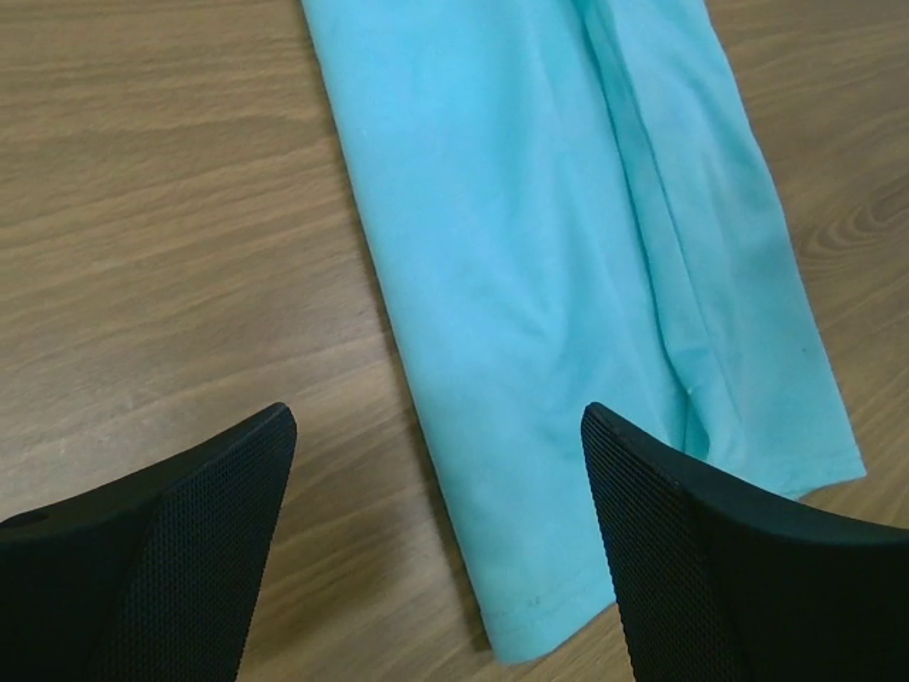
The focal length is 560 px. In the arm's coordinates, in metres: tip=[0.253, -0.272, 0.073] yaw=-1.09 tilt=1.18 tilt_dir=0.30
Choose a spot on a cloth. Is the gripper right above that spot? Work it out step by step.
Cloth: pixel (570, 205)
Spot straight below the gripper: (378, 439)
Gap right in the image ≈ 0.082 m
Gap up in the image ≈ 0.106 m
Image right, in the arm's axes = (cos(yaw), sin(yaw)) = (cos(-1.09), sin(-1.09)) = (0.462, -0.887)
Image up, in the arm's axes = (-sin(yaw), cos(yaw)) = (0.887, 0.462)
Move = gap right × image right + gap up × image up = 0.082 × (0.462, -0.887) + 0.106 × (0.887, 0.462) = (0.132, -0.024) m
Target = tip + move = (0.253, -0.272) + (0.132, -0.024) = (0.385, -0.296) m
Distance to move = √(0.132² + (-0.024)²) = 0.134 m
Lined up (within 0.02 m)? 0.134 ≥ 0.02, so no
